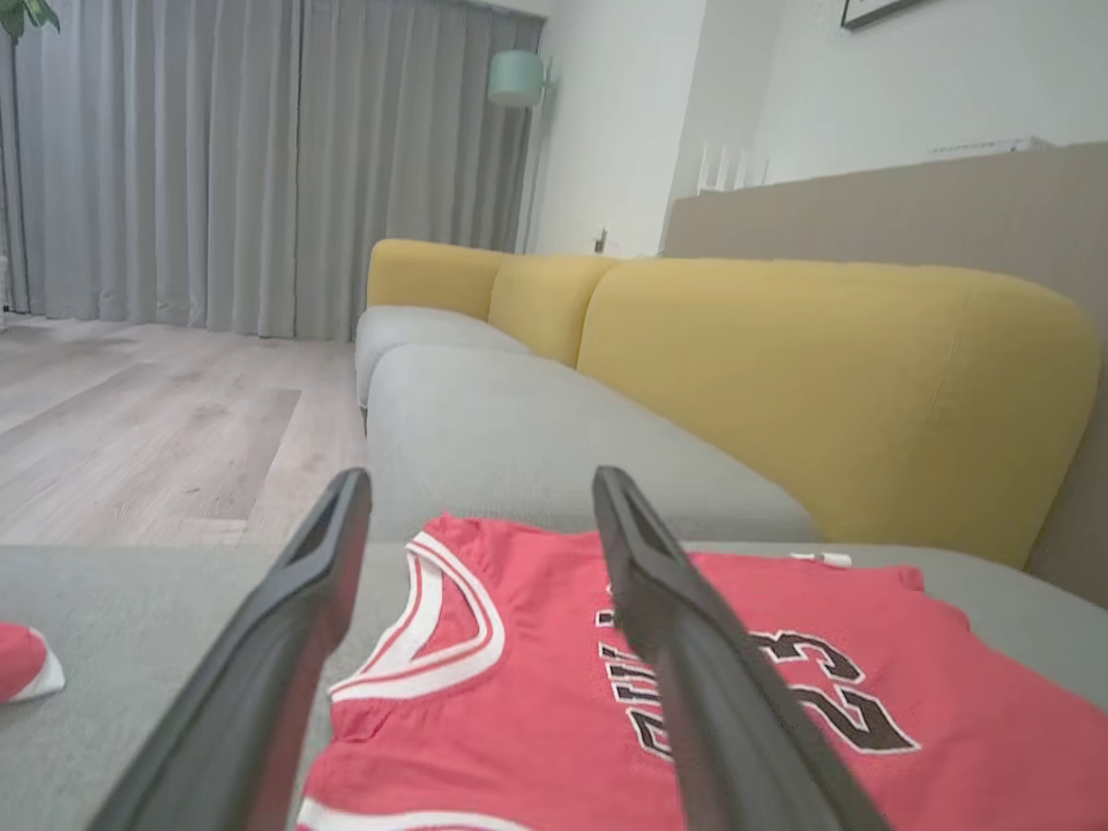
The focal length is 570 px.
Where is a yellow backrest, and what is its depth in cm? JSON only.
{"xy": [890, 382], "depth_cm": 72.6}
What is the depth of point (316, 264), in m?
3.462
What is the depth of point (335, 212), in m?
3.398
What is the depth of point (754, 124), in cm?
184.0
